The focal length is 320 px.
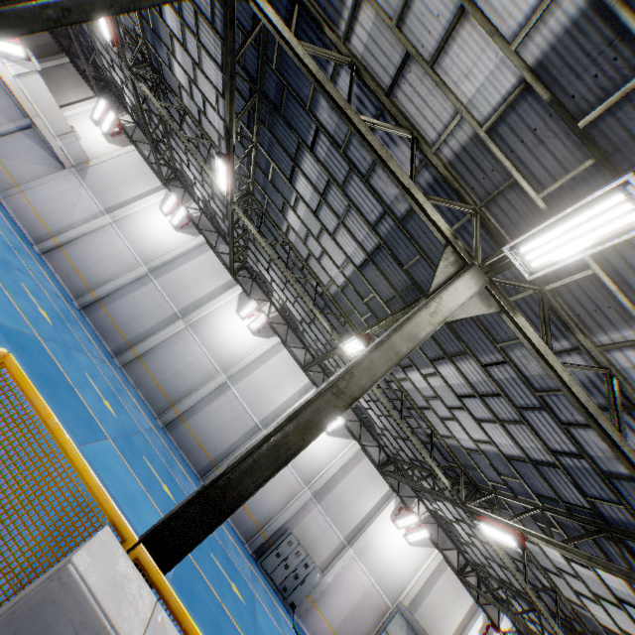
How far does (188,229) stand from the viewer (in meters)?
20.4

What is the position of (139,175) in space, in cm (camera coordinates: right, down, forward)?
(-1153, -921, 2055)

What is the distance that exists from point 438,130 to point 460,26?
1.45m

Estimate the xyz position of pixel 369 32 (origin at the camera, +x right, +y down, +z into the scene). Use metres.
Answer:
(0.96, -5.27, 5.87)

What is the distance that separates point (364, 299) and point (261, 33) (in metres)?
7.89

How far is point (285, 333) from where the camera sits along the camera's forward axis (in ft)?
66.2

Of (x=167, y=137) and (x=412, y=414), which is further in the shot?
(x=167, y=137)

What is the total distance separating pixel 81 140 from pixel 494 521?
2954 cm

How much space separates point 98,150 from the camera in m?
20.5

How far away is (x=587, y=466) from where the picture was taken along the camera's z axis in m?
7.70

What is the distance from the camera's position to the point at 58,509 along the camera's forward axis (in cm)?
585

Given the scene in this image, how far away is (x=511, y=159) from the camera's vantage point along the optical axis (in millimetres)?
5234

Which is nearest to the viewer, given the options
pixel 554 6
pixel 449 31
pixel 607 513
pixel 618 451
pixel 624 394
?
pixel 554 6

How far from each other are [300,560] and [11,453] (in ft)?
50.7

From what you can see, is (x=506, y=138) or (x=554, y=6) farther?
(x=506, y=138)

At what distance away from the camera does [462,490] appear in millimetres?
12414

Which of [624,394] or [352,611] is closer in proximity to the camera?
[624,394]

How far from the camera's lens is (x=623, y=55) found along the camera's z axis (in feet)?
12.2

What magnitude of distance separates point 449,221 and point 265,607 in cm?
1595

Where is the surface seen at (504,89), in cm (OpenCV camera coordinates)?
(282, -343, 478)

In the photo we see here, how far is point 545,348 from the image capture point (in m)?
5.55

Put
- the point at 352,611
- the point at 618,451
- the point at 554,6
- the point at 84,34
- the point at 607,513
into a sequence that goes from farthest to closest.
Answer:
the point at 84,34 > the point at 352,611 > the point at 607,513 > the point at 618,451 > the point at 554,6

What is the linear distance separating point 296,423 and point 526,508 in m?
11.3
